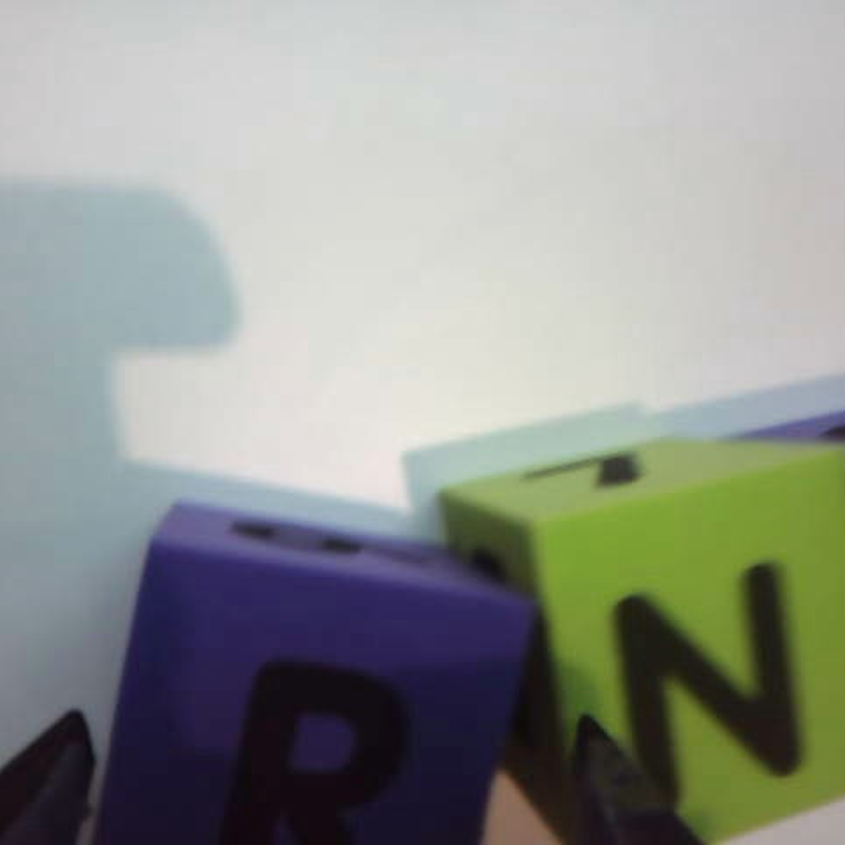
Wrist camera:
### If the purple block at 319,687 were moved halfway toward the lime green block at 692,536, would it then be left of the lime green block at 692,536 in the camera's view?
yes

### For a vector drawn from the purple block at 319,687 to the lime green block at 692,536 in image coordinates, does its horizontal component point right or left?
right

